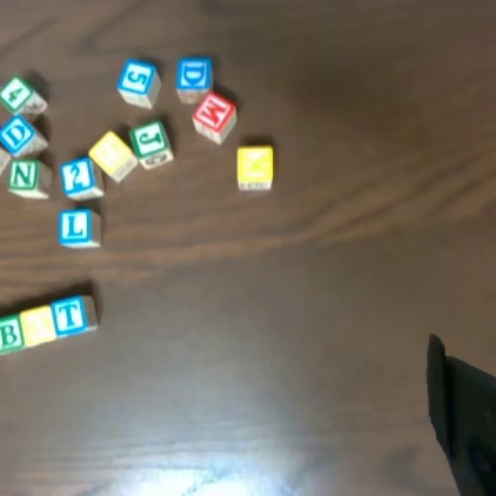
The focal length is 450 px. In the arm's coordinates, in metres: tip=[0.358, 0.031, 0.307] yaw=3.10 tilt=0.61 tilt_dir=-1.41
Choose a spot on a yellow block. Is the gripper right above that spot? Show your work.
Yellow block: at (37, 325)
Spot straight below the gripper: (238, 343)
Error right in the picture ≈ -0.178 m
Error up in the picture ≈ 0.014 m
Picture right, in the arm's axes = (cos(yaw), sin(yaw)) = (cos(3.10), sin(3.10)) = (-0.999, 0.042)
Picture up, in the arm's axes = (-sin(yaw), cos(yaw)) = (-0.042, -0.999)
Move = error right × picture right + error up × picture up = -0.178 × (-0.999, 0.042) + 0.014 × (-0.042, -0.999) = (0.177, -0.021) m
New position = tip + move = (0.358, 0.031) + (0.177, -0.021) = (0.535, 0.010) m
Length of the move = √(0.177² + (-0.021)²) = 0.178 m
Lined up (within 0.02 m)? 0.178 ≥ 0.02, so no
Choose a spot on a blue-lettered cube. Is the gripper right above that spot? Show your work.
Blue-lettered cube: at (139, 84)
Spot straight below the gripper: (238, 343)
Error right in the picture ≈ -0.087 m
Error up in the picture ≈ 0.235 m
Picture right, in the arm's axes = (cos(yaw), sin(yaw)) = (cos(3.10), sin(3.10)) = (-0.999, 0.042)
Picture up, in the arm's axes = (-sin(yaw), cos(yaw)) = (-0.042, -0.999)
Move = error right × picture right + error up × picture up = -0.087 × (-0.999, 0.042) + 0.235 × (-0.042, -0.999) = (0.077, -0.238) m
New position = tip + move = (0.358, 0.031) + (0.077, -0.238) = (0.435, -0.207) m
Length of the move = √(0.077² + (-0.238)²) = 0.250 m
Lined up (within 0.02 m)? 0.250 ≥ 0.02, so no
